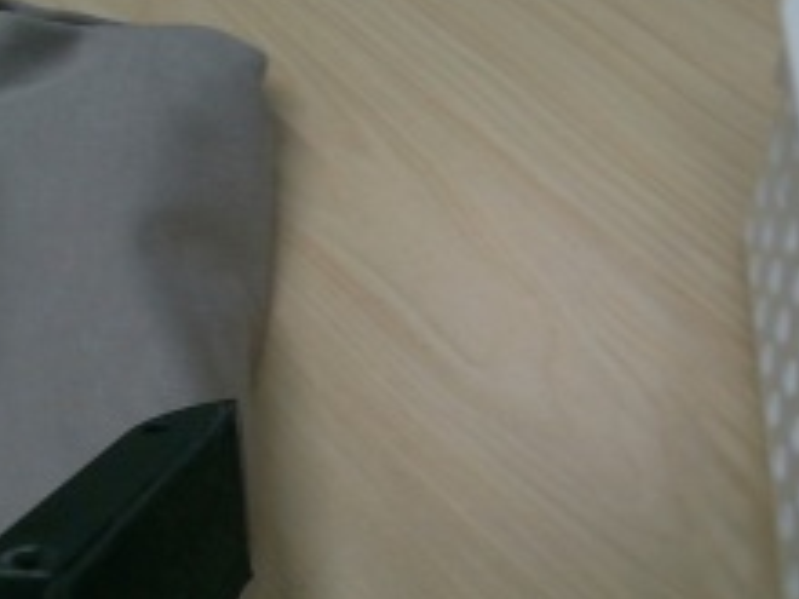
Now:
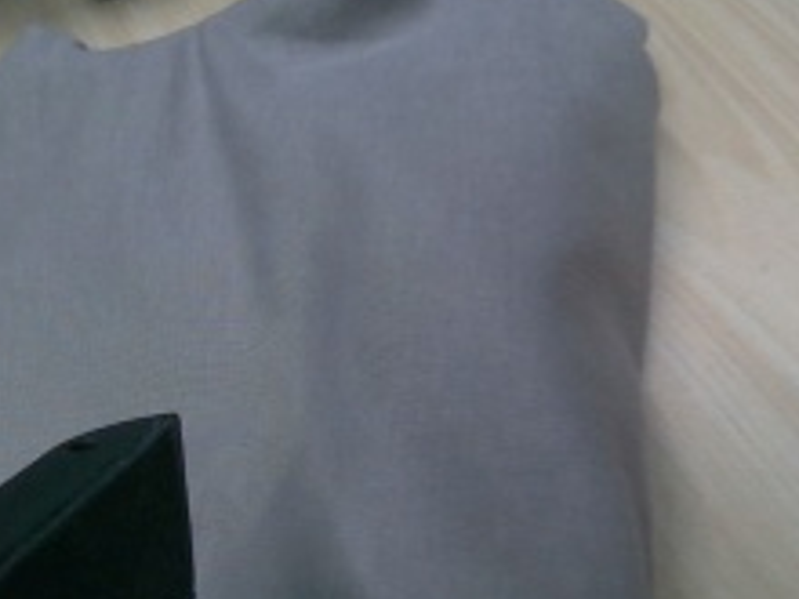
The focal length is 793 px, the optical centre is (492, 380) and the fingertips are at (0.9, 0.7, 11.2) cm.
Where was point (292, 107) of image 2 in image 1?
out of view
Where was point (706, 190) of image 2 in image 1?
[327, 174]
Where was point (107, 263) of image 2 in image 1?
out of view
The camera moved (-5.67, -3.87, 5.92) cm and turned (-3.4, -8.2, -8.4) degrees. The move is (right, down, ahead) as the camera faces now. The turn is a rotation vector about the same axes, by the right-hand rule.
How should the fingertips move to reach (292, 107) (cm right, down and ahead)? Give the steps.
Match in image 1: out of view, so can't triangulate
Depth by eye ≈ 15.5 cm
Right of the camera = (x − centre x) × depth / focal length = (292 − 492) × 15.5 / 793 = -3.9 cm
Down from the camera = (y − centre y) × depth / focal length = (107 − 380) × 15.5 / 793 = -5.3 cm
Offset = (right, down, depth) − fingertips = (-3.9, -5.3, 15.5) − (0.9, 0.7, 11.2) = (-4.8, -6.0, 4.3) cm
Between the fingers? no
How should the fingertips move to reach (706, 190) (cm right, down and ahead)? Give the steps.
Match in image 1: (327, 174)
Lens distortion: small
With the camera's turn undone = (327, 174) rotated by (3.4, 8.2, 8.4) degrees = (476, 113)
Parallax in x = 476 − 706 = -230 px
Pixels from centre = 476 − 492 = -16 px
Depth = (focal length × move right − pixels from centre × move ahead) / parallax = (793 × (-5.67) − (-16) × 5.92) / (-230) = (-4496.31 − (-94.72)) / (-230) = -4401.59 / (-230) = 19.1 cm
Right of the camera = (x − centre x) × depth / focal length = (706 − 492) × 19.1 / 793 = 5.2 cm
Down from the camera = (y − centre y) × depth / focal length = (190 − 380) × 19.1 / 793 = -4.6 cm
Offset = (right, down, depth) − fingertips = (5.2, -4.6, 19.1) − (0.9, 0.7, 11.2) = (4.3, -5.3, 7.9) cm
Between the fingers? no
